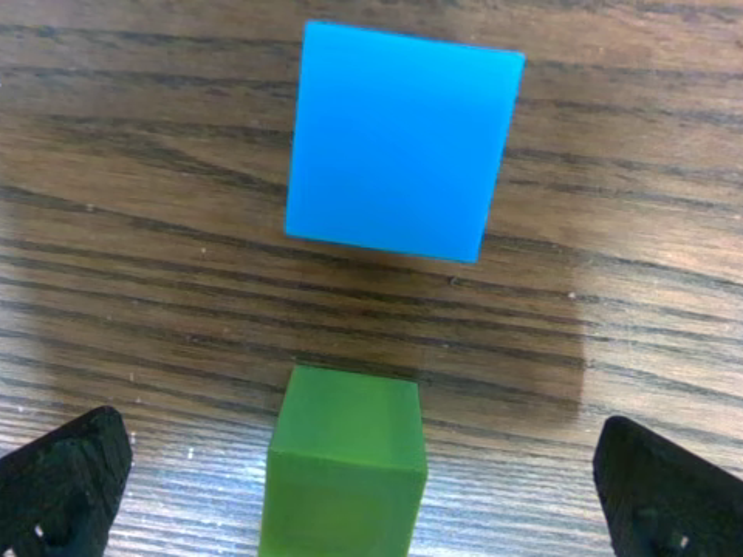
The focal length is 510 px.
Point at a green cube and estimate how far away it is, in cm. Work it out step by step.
Position in the image: (347, 455)
Edges: (266, 459), (428, 474)
Apparent size = sqrt((428 - 266)**2 + (474 - 459)**2) = 163 px
True size ~ 2.6 cm
Depth = focal length * true size / apparent size = 510 * 2.6 / 163 = 8.1 cm
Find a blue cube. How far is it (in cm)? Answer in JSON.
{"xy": [404, 140], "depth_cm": 6.4}
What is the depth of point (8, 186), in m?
0.092
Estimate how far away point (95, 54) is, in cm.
8.4
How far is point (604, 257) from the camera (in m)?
0.094
